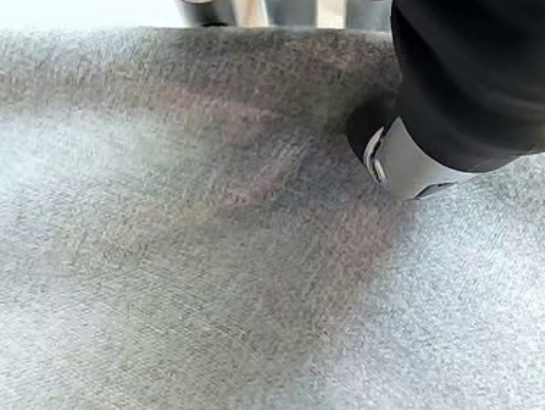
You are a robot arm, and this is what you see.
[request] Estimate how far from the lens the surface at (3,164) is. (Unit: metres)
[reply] 0.14
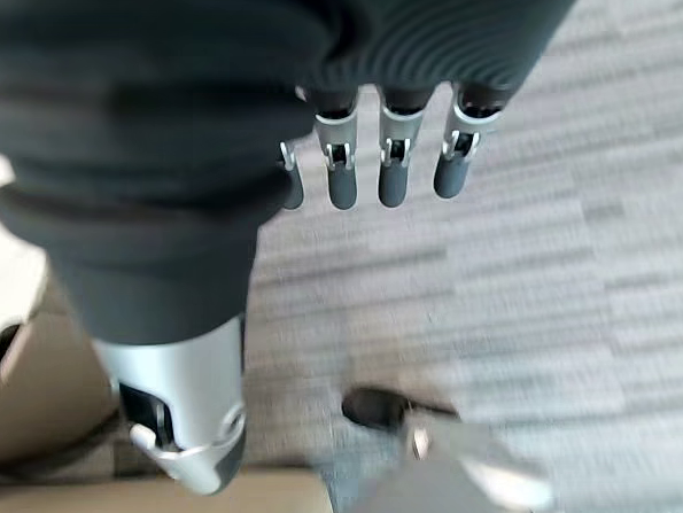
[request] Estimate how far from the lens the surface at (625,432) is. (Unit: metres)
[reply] 0.52
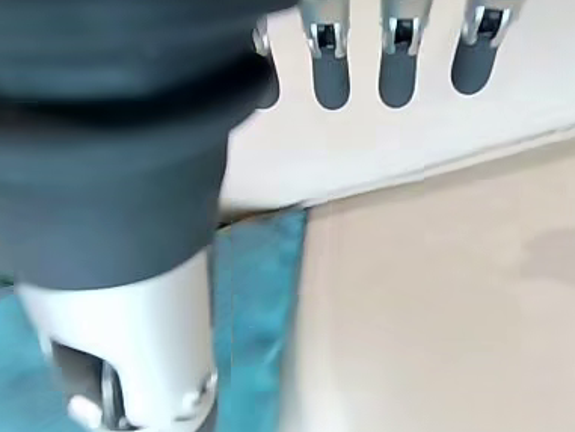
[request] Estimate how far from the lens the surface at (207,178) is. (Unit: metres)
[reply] 0.06
